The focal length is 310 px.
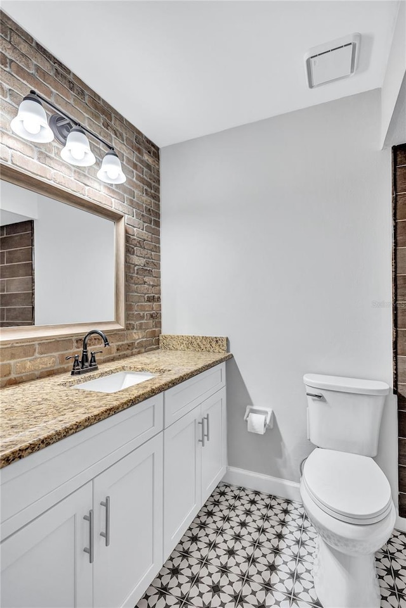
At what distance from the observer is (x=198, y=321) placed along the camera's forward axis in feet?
7.64

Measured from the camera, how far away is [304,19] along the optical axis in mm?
1396

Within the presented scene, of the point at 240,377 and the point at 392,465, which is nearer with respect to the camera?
the point at 392,465

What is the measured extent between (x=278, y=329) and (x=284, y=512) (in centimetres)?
111

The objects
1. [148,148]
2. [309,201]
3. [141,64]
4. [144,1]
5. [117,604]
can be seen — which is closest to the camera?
[117,604]

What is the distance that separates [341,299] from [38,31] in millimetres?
2073

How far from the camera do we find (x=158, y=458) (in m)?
1.35

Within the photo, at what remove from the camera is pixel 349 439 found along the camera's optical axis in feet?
5.55

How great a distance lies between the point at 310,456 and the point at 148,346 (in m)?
1.28

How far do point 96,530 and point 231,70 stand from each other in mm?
2175

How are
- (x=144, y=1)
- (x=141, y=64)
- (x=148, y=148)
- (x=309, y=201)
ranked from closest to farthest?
(x=144, y=1), (x=141, y=64), (x=309, y=201), (x=148, y=148)

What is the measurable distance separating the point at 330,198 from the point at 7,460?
1999 millimetres

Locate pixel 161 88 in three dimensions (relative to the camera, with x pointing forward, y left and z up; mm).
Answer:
(1831, 244, 1263)

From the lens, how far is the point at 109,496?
1062 mm

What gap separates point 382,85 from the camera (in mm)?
1775

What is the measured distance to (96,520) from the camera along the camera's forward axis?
102 cm

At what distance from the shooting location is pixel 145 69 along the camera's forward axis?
168 centimetres

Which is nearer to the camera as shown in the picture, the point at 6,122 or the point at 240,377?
the point at 6,122

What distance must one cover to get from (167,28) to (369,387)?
6.67 ft

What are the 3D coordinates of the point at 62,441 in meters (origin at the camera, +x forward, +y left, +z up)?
(0.90, 0.41, -0.40)

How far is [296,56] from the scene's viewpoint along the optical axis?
5.25 ft

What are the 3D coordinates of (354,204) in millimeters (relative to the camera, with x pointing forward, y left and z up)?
(1858, -904, 591)
